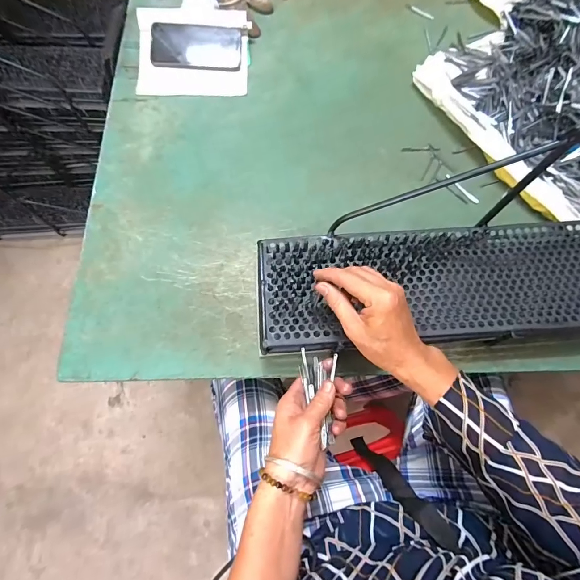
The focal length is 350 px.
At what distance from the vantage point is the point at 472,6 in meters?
0.71

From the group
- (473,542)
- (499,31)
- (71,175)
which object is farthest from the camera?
(71,175)

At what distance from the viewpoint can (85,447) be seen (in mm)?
999

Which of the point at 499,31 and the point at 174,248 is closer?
the point at 174,248

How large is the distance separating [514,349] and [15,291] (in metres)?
1.45

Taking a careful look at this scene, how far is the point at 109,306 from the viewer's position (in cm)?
49.5

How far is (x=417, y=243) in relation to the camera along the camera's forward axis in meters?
0.45

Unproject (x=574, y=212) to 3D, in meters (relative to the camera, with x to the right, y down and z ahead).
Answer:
(0.431, -0.117, 0.524)

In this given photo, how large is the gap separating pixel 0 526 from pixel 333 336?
1.13 metres

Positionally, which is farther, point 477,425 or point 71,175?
point 71,175

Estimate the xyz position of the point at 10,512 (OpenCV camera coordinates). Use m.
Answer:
(-0.757, 0.602, 0.937)

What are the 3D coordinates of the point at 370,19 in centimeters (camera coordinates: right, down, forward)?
(16.3, -55.0, 70.4)

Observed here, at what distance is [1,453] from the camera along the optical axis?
102.6cm

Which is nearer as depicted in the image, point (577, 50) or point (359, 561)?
point (359, 561)

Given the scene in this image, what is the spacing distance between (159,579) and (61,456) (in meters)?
0.43

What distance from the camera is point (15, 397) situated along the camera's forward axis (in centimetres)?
107.9

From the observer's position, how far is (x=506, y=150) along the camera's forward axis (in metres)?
0.55

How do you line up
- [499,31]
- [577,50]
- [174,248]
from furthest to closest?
1. [499,31]
2. [577,50]
3. [174,248]

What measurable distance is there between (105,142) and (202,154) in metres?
0.17

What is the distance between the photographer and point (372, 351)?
0.34 meters

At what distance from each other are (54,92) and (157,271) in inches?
30.84

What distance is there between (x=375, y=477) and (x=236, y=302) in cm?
30.0

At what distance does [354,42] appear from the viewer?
0.67 metres
